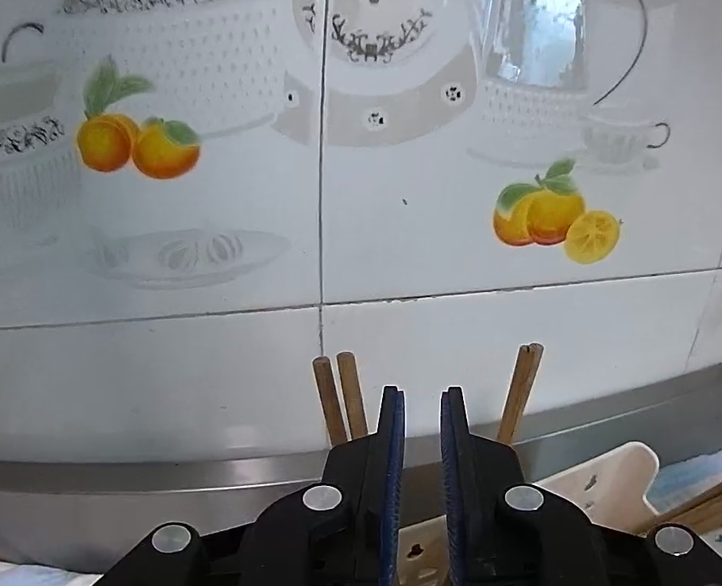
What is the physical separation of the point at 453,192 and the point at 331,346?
0.373 ft

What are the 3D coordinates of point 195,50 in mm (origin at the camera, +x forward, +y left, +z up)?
(203, 81, 113)

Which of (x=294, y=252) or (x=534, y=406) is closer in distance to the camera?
(x=294, y=252)

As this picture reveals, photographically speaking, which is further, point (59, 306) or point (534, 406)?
point (534, 406)

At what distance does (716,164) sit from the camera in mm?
291

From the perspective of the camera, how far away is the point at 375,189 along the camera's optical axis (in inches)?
9.95

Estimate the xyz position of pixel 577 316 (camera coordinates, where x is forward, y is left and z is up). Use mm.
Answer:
(322, -152, -17)

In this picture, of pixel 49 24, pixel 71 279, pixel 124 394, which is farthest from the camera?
pixel 124 394

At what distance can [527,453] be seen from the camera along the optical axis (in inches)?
13.21

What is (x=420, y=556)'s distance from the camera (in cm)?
23.8

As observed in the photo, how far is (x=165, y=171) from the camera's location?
0.741 ft

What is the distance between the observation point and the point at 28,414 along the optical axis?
0.267 m

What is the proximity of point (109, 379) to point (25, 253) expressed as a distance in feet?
0.298

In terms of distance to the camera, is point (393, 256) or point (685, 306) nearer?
point (393, 256)

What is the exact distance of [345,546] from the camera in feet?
0.243

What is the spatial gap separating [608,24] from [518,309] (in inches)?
7.55

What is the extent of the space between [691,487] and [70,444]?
1.813ft

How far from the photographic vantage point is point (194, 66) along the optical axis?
8.11 inches

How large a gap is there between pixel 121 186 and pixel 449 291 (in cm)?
19.5

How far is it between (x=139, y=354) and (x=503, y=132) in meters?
0.243

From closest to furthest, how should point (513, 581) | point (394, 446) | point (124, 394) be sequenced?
1. point (513, 581)
2. point (394, 446)
3. point (124, 394)

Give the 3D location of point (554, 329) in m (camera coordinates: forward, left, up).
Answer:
(0.323, -0.135, -0.026)

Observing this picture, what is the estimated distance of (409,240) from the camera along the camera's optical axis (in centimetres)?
27.0
